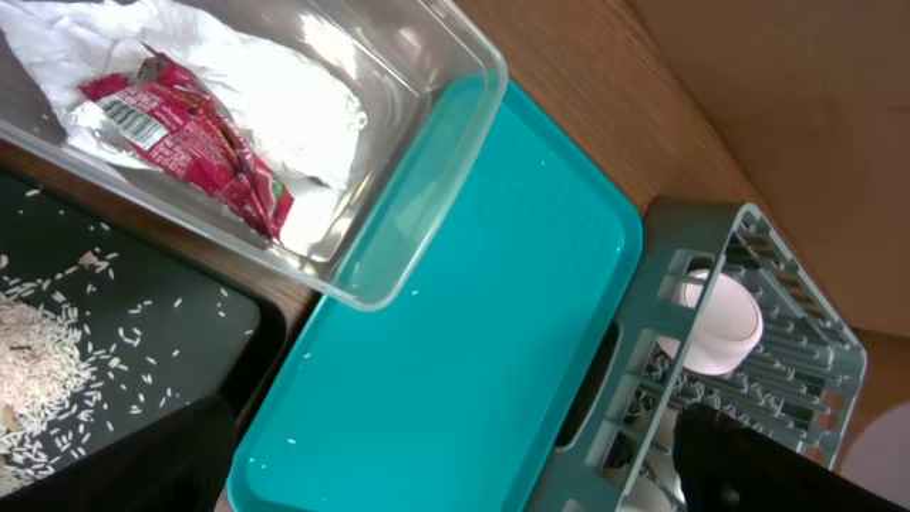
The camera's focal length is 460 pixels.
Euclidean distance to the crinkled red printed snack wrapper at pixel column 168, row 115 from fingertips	24 cm
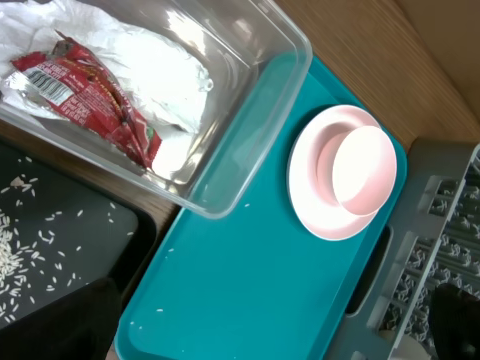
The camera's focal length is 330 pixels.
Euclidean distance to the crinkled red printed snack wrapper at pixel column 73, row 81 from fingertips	24 cm
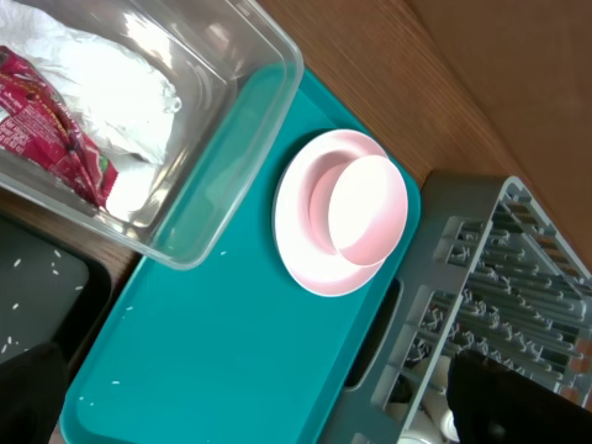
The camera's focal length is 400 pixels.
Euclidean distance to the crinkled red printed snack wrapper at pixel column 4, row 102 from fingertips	24 cm
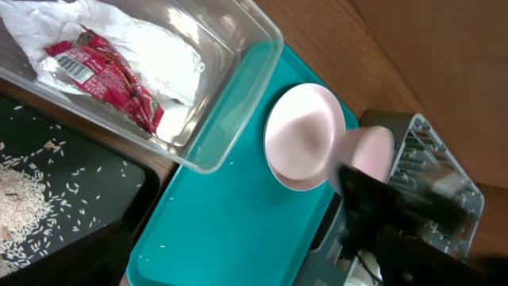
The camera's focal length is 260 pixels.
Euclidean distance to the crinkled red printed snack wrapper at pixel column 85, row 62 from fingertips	24 cm
